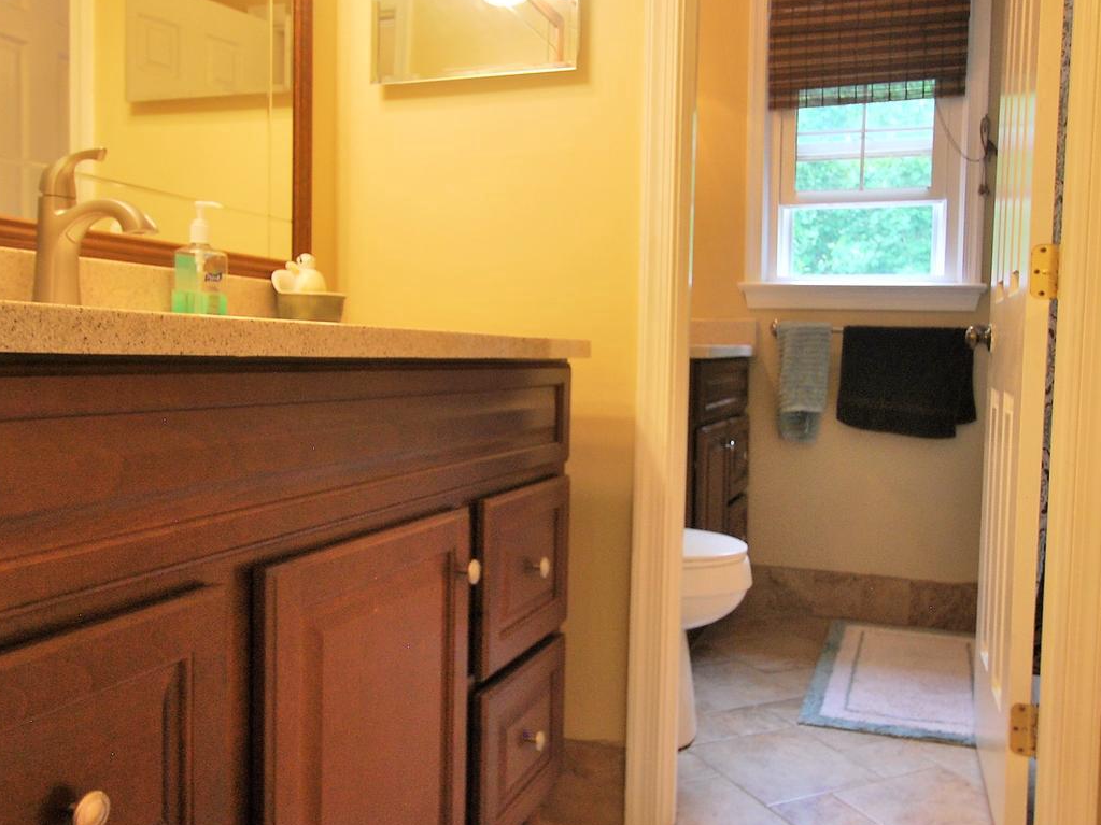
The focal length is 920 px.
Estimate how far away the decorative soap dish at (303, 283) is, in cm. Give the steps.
Endpoints: (274, 297), (345, 297)
Physical span ≈ 12.4 cm
Apparent span = 345 - 274 = 71 px
Distance = focal length × physical span / apparent span = 920 × 12.4 / 71 = 160.7 cm
